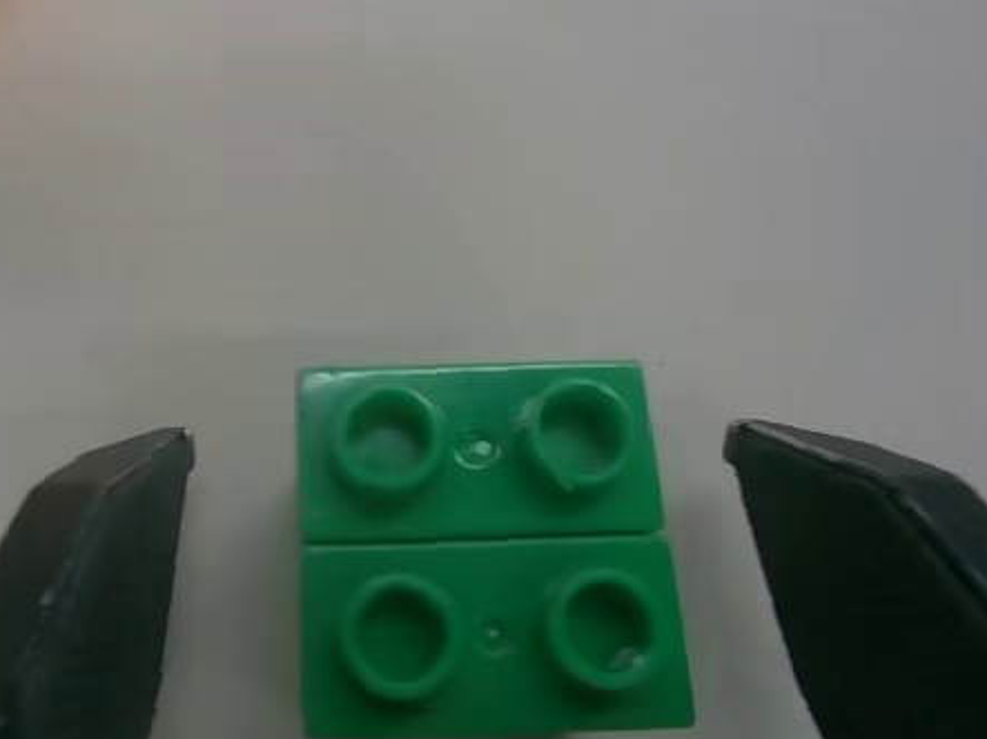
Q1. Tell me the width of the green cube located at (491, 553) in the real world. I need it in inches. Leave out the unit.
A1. 1.4

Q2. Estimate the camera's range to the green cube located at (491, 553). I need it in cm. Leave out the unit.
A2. 8.6

